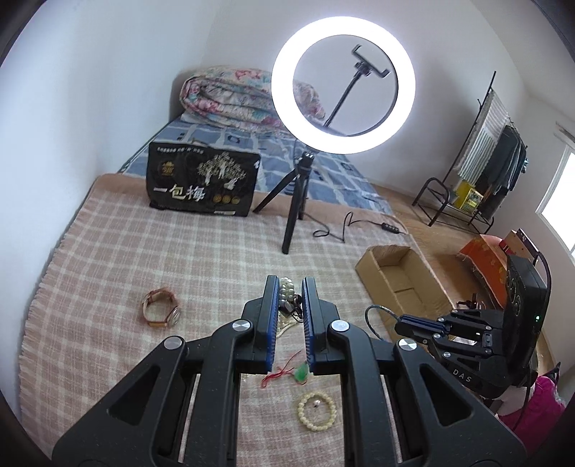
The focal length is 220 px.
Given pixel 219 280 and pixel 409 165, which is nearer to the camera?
pixel 219 280

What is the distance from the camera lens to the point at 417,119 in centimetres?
158.4

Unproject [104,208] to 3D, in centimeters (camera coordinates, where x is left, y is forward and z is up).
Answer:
(40.2, 35.7, 3.9)

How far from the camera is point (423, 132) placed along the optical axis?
1.678m

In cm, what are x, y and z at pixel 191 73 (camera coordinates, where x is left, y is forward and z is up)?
(57.3, 97.4, 90.2)

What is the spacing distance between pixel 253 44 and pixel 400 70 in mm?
1251

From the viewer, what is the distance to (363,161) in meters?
1.840

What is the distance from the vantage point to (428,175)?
201.7 cm

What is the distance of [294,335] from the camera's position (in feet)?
1.036

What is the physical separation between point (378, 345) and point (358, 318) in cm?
34.5

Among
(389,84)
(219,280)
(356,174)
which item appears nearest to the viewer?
(219,280)

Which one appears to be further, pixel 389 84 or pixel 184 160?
pixel 389 84

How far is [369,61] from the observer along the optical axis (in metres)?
0.276

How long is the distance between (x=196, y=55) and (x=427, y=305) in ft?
5.142

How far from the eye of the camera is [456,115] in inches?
60.96

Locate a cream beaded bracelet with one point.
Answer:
(316, 409)

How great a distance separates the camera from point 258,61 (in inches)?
44.61

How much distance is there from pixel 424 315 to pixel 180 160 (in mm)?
627
